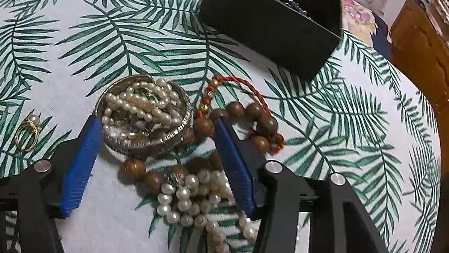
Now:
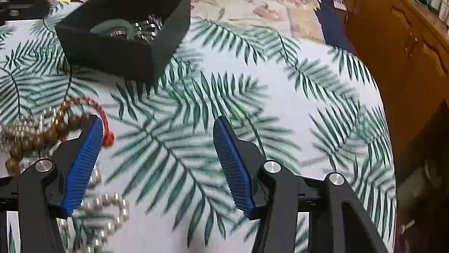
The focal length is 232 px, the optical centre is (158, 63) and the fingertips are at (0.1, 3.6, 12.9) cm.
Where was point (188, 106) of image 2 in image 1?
[339, 116]
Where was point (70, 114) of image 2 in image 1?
[219, 97]
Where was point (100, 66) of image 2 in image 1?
[250, 40]
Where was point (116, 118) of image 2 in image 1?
[278, 116]
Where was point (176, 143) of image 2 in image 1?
[335, 158]
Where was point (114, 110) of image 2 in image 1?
[274, 104]
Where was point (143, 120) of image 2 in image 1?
[306, 125]
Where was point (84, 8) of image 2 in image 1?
out of view
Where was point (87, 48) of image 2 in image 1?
[246, 11]
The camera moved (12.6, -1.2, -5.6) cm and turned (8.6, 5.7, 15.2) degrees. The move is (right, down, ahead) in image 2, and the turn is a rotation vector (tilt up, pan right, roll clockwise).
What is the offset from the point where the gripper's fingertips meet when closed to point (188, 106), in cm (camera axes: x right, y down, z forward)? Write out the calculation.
Same point in image 1: (339, 116)
Lens distortion: too large to triangulate
Depth ≈ 22.2 cm
Right of the camera = (x − centre x) × depth ÷ focal length = (188 − 158) × 22.2 ÷ 232 = 2.9 cm
Down from the camera = (y − centre y) × depth ÷ focal length = (106 − 63) × 22.2 ÷ 232 = 4.1 cm
Offset = (right, down, depth) − fingertips = (2.9, 4.1, 22.2) − (0.1, 3.6, 12.9) = (2.8, 0.5, 9.3) cm
Between the fingers? no
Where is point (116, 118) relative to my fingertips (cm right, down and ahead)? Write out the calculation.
Same point in image 1: (278, 116)
Lens distortion: too large to triangulate
Depth ≈ 21.5 cm
Right of the camera ≈ -4.0 cm
Down from the camera ≈ 5.3 cm
Offset = (right, down, depth) − fingertips = (-4.0, 5.3, 21.5) − (0.1, 3.6, 12.9) = (-4.1, 1.7, 8.6) cm
Between the fingers? no
